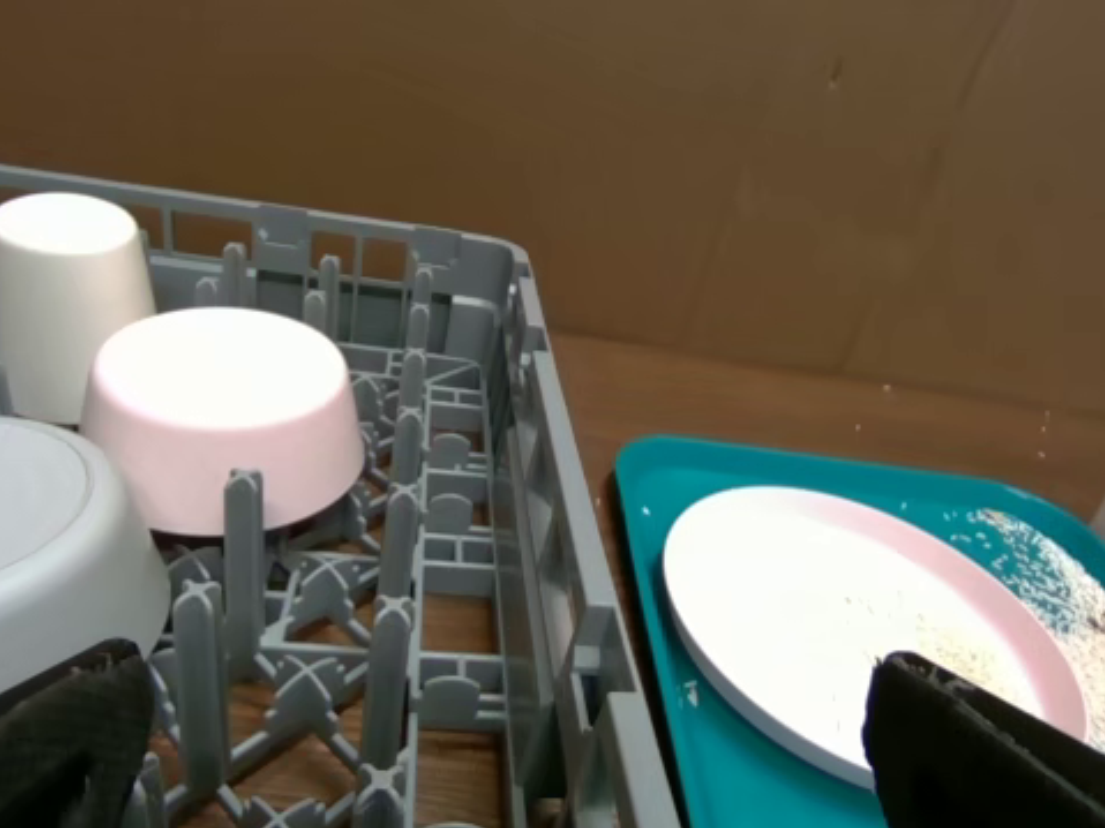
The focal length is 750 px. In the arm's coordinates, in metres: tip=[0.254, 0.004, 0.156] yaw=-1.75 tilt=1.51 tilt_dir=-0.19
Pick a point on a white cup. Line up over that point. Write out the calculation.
White cup: at (65, 257)
Spot straight below the gripper: below the picture
Gap right in the picture ≈ -0.175 m
Gap up in the picture ≈ 0.224 m
Picture right, in the arm's axes = (cos(yaw), sin(yaw)) = (cos(-1.75), sin(-1.75)) = (-0.178, -0.984)
Picture up, in the arm's axes = (-sin(yaw), cos(yaw)) = (0.984, -0.178)
Move = gap right * picture right + gap up * picture up = -0.175 * (-0.178, -0.984) + 0.224 * (0.984, -0.178) = (0.252, 0.132) m
New position = tip + move = (0.254, 0.004) + (0.252, 0.132) = (0.506, 0.136) m
Length of the move = sqrt(0.252^2 + 0.132^2) = 0.284 m
Already lined up (within 0.02 m)? 0.284 >= 0.02, so no
